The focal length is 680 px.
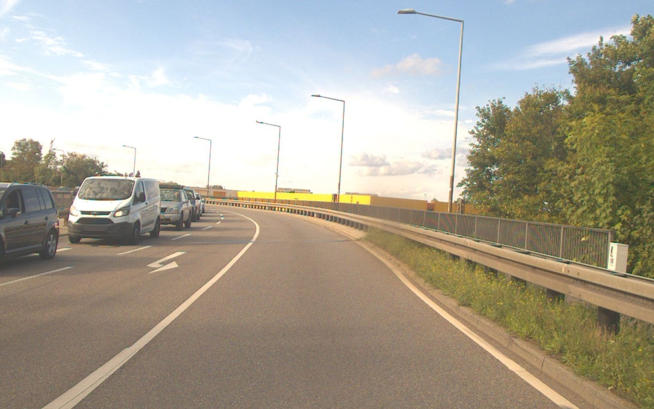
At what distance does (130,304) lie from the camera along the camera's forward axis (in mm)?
9446

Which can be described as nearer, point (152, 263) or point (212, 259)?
point (152, 263)

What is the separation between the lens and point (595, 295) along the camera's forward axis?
21.1 feet

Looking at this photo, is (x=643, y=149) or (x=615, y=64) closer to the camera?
(x=643, y=149)

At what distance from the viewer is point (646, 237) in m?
12.1

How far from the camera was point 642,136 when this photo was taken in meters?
13.8

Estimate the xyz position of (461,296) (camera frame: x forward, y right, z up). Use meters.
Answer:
(9.32, 1.83, -1.19)

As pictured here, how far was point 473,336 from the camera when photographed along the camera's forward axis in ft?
24.9

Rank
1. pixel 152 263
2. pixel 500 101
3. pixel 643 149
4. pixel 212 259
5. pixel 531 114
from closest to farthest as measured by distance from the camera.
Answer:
pixel 643 149 < pixel 152 263 < pixel 212 259 < pixel 531 114 < pixel 500 101

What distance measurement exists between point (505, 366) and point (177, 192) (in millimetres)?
23516

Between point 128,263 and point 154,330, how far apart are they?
24.2ft

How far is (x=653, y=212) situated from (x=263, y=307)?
8695 mm

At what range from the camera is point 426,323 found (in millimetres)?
8325

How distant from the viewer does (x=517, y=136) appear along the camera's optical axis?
24.5 metres

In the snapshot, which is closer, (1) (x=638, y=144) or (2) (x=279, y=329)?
(2) (x=279, y=329)

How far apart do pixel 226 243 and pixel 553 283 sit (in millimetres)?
15030

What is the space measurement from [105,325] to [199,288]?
328 cm

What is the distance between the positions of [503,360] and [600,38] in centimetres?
2082

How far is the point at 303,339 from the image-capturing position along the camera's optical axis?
731 centimetres

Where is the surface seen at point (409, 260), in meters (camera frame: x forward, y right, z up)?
(13.58, 1.63, -1.06)

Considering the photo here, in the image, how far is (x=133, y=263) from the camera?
14.7m

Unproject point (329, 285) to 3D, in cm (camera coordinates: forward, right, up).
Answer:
(1168, 4, -133)

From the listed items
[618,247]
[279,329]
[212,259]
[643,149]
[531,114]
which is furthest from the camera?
[531,114]
